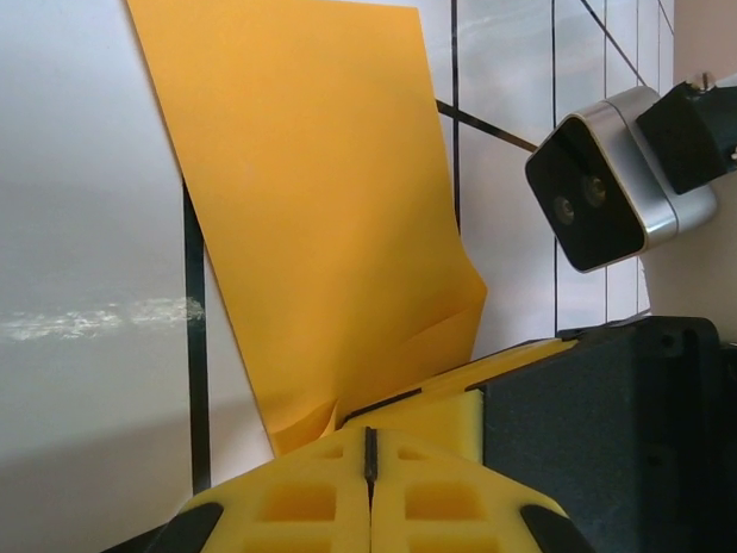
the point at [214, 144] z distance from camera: 9.3 cm.
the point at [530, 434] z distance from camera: 9.4 cm.
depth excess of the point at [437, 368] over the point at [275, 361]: 5.0 cm.
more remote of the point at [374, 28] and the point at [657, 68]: The point at [657, 68].
